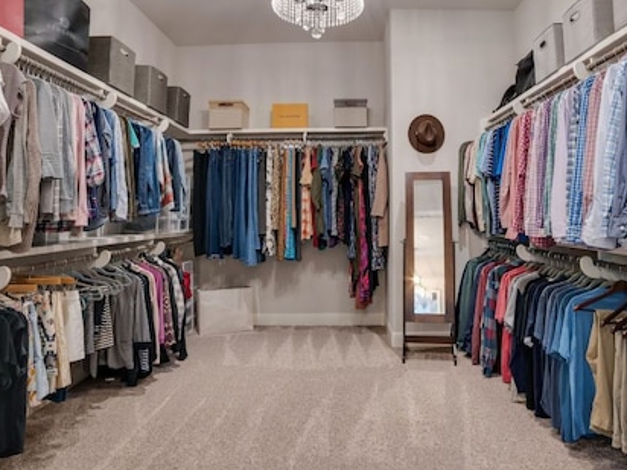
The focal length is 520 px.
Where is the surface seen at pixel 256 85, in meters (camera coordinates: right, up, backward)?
(-0.55, 1.45, -5.27)

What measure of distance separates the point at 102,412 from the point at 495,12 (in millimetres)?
4083

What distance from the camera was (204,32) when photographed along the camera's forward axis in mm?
4956

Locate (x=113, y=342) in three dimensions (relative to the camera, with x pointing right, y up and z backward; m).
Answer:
(-1.14, -0.62, -3.01)

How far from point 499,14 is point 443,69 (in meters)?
0.64

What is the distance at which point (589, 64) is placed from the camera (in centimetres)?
248

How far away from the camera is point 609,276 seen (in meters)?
2.49

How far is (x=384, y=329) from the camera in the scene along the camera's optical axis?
4.86 meters

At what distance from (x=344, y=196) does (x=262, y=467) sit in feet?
9.39

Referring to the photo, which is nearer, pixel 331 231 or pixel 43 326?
pixel 43 326

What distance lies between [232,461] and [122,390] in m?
1.28

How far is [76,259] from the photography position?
10.5 feet

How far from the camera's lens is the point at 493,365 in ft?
10.9

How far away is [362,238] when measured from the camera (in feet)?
14.9

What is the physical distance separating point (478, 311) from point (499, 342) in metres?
0.32

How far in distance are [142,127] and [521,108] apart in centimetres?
245

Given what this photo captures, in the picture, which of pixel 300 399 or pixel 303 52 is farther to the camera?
pixel 303 52

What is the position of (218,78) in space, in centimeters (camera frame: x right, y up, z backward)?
(-93, 153, -531)

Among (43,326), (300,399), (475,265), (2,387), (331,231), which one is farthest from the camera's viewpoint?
(331,231)

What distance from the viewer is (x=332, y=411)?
2.74m

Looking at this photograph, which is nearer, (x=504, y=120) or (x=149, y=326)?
(x=149, y=326)

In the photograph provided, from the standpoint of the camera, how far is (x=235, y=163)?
469cm

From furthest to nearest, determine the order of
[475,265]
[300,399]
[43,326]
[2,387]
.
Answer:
[475,265] → [300,399] → [43,326] → [2,387]
